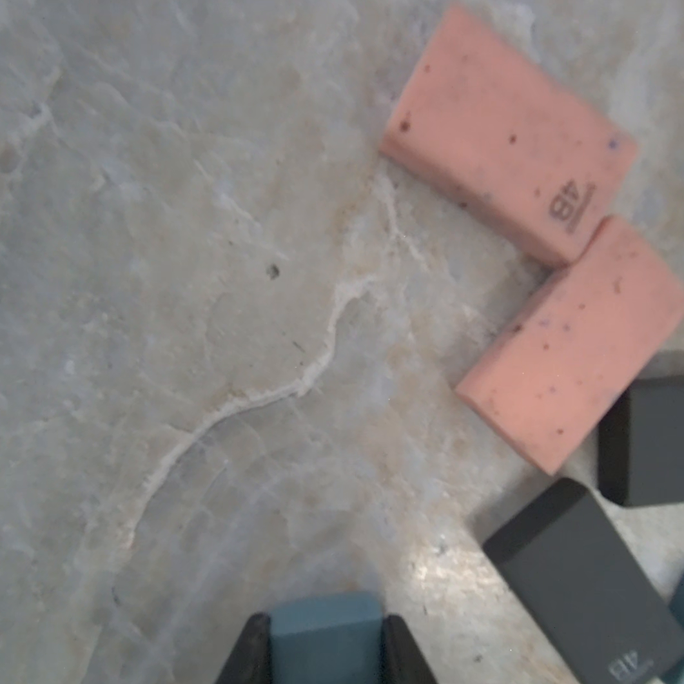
If the pink eraser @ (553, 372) were slid sideways to the farther side edge of the photo, which edge would it reach, left or right?
left
Is the pink eraser less or more of a hazard to an arm working on the right side of the view than to one on the left?
more
